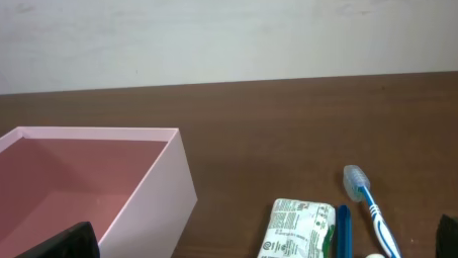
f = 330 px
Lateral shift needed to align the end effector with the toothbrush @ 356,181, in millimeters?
100 right
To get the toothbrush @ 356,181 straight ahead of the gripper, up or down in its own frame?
down
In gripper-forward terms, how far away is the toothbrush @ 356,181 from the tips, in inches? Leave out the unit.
7.8
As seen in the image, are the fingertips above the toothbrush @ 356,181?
no
